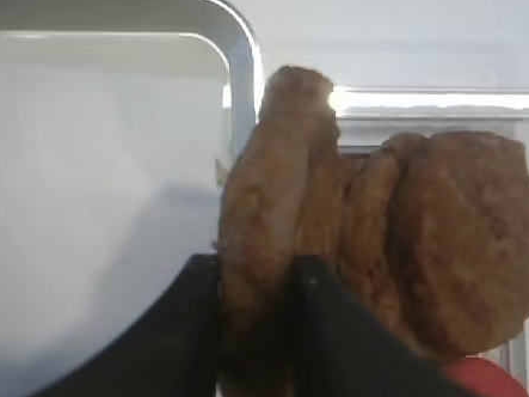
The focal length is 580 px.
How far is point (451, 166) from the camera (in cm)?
21.4
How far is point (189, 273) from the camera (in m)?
0.107
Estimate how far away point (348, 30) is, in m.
0.272
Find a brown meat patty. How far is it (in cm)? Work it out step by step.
Location: (468, 224)
Opposite edges: (463, 131), (472, 352)
Span in pixels = √((472 - 463)² + (352 - 131)²) = 221 px
Actual span ≈ 8.3 cm
Distance = focal length · actual span / span in pixels = 580 · 8.3 / 221 = 21.8 cm
